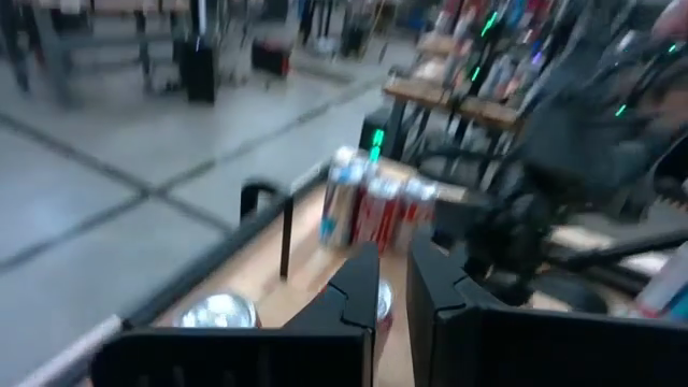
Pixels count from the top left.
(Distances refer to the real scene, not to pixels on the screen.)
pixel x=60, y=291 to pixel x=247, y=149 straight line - 1.6 m.
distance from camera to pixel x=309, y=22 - 5.6 m.
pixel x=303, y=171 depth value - 2.6 m.
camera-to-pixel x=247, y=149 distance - 2.8 m.
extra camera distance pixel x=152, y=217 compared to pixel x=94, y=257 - 0.3 m.
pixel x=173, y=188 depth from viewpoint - 2.2 m.
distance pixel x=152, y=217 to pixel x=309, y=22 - 4.7 m.
